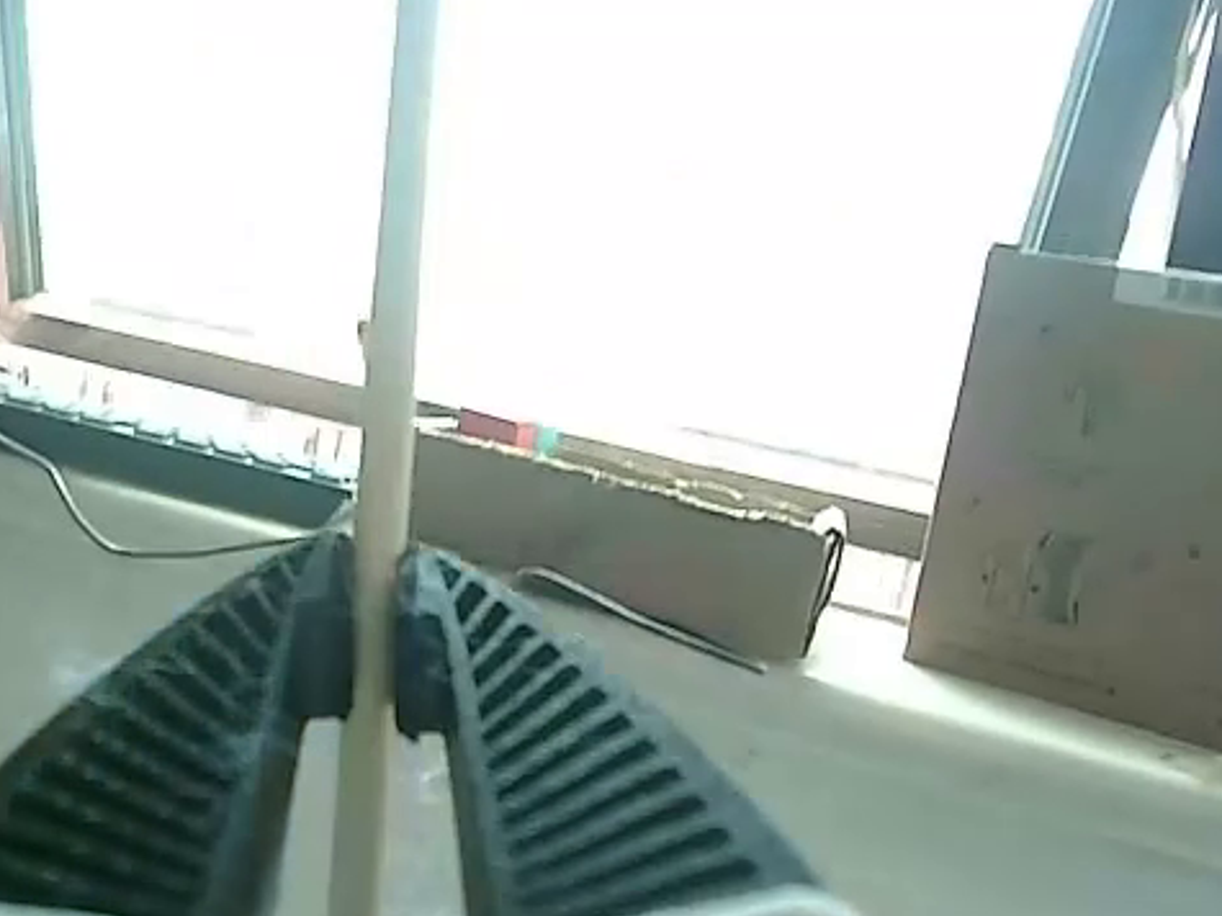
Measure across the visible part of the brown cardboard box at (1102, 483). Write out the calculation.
Actual size ≈ 17.9 cm
Edges: (1073, 705), (1131, 271)
Size in the image = √((1131 − 1073)² + (705 − 271)²) = 438 px
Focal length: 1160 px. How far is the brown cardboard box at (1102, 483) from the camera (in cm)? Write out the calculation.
Distance = focal length × actual size ÷ size in the image = 1160 × 17.9 ÷ 438 = 47.4 cm
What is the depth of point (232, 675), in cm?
10.3
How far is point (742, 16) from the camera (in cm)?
77.3
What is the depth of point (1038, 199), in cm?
72.9
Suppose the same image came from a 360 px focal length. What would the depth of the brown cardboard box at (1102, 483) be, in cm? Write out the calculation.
Distance = focal length × actual size ÷ size in the image = 360 × 17.9 ÷ 438 = 14.7 cm
